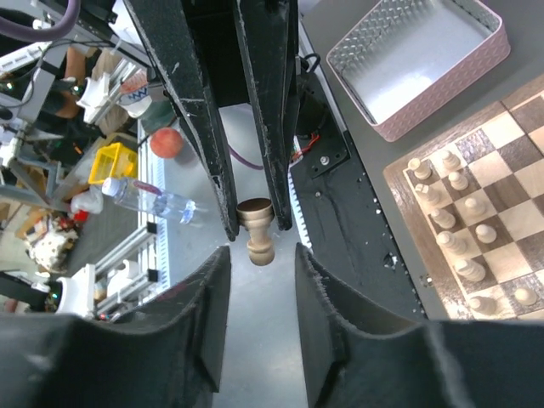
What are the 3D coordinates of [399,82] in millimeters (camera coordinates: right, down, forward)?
(180, -175, 465)

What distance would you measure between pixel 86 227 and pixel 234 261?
3348 millimetres

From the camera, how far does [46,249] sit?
3419 mm

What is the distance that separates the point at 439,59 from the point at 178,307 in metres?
0.482

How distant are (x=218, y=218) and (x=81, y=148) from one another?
121.63 inches

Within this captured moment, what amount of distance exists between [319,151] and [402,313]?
26.3 centimetres

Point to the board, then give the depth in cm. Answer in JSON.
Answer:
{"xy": [399, 182], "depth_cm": 40.5}

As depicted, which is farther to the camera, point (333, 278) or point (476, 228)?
point (476, 228)

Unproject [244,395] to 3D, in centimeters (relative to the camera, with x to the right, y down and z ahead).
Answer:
(-4.2, 28.5, 49.9)

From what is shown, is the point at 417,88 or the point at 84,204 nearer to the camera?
the point at 417,88

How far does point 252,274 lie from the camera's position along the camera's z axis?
555mm

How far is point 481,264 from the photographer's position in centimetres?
32.5

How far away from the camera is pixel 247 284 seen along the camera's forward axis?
0.557m

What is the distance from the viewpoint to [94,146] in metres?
3.075

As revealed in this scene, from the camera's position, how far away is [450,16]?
44.2cm

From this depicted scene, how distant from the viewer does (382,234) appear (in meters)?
0.425

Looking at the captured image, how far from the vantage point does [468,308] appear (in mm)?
322

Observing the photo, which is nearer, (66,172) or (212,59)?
(212,59)
